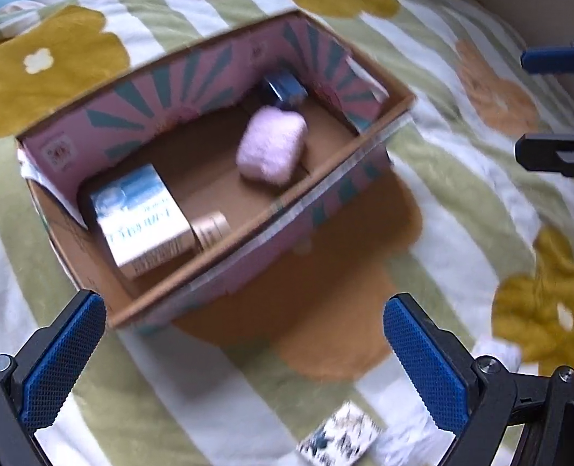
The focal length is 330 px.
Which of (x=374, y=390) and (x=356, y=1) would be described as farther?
(x=356, y=1)

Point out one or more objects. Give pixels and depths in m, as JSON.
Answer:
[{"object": "blue-white carton", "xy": [138, 221], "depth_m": 0.267}, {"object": "small patterned square pack", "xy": [340, 447], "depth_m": 0.248}, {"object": "open cardboard box", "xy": [359, 151], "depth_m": 0.261}, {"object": "fluffy pink roll", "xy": [273, 146], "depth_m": 0.330}, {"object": "small beige tube", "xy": [212, 230], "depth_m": 0.295}]

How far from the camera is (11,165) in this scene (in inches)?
10.79

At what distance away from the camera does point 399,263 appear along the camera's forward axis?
336mm

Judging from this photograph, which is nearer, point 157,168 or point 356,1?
point 157,168

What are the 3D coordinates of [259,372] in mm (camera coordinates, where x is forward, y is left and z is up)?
(273, 21, -124)

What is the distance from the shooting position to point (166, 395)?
247mm

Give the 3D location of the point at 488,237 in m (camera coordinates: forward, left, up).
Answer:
(0.366, -0.260, -0.011)

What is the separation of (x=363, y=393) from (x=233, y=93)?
1.146 ft

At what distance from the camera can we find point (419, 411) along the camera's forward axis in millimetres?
272

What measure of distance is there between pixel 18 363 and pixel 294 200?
0.20 metres

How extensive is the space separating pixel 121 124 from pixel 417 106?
1.291 ft

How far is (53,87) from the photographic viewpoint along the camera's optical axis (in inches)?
13.10

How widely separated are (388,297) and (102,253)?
0.28 metres

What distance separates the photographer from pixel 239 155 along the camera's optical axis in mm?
332

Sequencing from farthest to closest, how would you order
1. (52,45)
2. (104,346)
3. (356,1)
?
(356,1) → (52,45) → (104,346)

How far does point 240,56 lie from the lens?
0.32 m

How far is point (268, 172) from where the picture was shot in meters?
0.33
